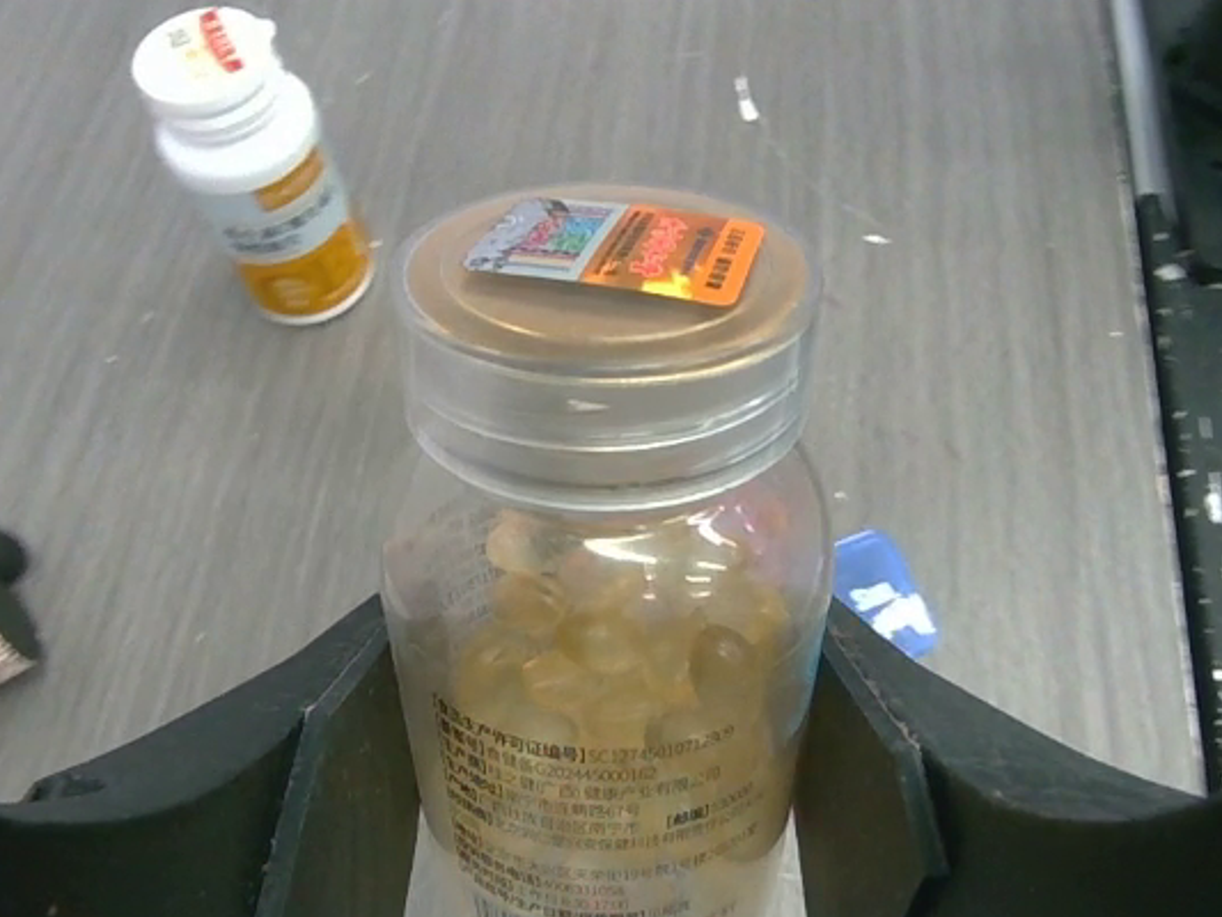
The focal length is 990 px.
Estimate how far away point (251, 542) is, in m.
0.334
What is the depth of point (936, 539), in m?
0.323
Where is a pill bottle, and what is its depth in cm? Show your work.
Position in the image: (239, 140)
Opposite edges: (180, 14), (332, 318)
Size in the image = √((332 − 180)² + (318 − 14)²) = 340 px
True size ≈ 11.0 cm
Distance = focal length × true size ÷ size in the image = 990 × 11.0 ÷ 340 = 32.0 cm
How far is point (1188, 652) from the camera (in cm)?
30.7
